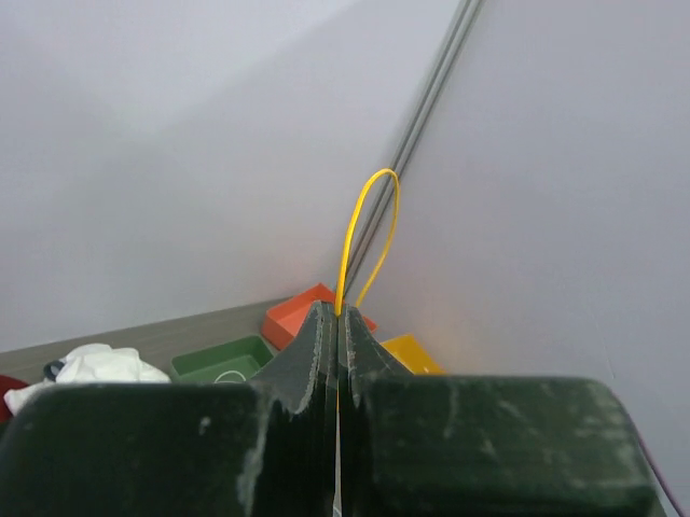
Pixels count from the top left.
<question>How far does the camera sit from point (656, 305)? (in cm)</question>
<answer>66.0 centimetres.</answer>
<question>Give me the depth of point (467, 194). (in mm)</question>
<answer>Close to 881 millimetres.</answer>
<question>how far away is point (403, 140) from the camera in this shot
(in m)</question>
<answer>I'd estimate 0.953 metres.</answer>
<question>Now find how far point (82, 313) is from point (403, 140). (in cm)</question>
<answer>Straight line: 72.9 centimetres.</answer>
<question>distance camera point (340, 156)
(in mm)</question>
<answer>Around 879 millimetres.</answer>
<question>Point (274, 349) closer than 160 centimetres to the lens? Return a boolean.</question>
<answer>True</answer>
